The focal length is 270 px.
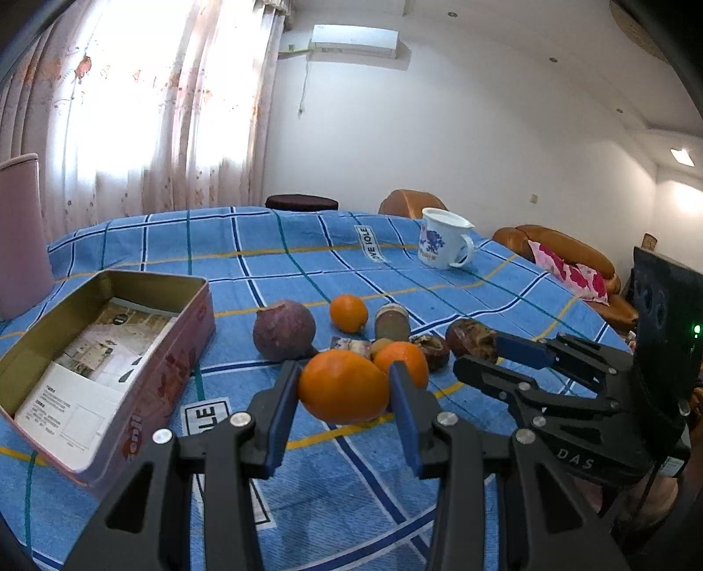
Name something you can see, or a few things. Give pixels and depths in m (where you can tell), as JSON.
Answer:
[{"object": "open pink tin box", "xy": [101, 351]}, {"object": "purple round fruit", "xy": [284, 330], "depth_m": 0.186}]

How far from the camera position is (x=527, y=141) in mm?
1970

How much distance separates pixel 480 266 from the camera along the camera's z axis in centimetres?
47.1

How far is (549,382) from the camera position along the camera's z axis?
21.5 centimetres

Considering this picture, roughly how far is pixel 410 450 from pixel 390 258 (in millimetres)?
433

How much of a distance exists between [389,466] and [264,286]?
9.73 inches

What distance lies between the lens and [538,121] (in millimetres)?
1832

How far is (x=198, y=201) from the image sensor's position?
1.455 metres

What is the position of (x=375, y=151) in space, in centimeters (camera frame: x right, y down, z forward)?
(30.1, -139.5, 222.8)

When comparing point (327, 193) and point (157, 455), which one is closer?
point (157, 455)

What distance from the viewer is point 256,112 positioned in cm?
179.8

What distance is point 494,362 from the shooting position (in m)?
0.153

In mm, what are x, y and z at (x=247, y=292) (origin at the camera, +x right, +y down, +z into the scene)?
(-112, -9, 298)

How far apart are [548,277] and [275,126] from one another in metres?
2.612

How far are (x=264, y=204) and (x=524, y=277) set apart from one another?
245.4cm

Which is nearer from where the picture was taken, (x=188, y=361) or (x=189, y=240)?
(x=188, y=361)

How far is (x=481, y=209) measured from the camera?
7.810 ft

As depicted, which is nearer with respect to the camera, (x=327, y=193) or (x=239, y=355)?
(x=239, y=355)
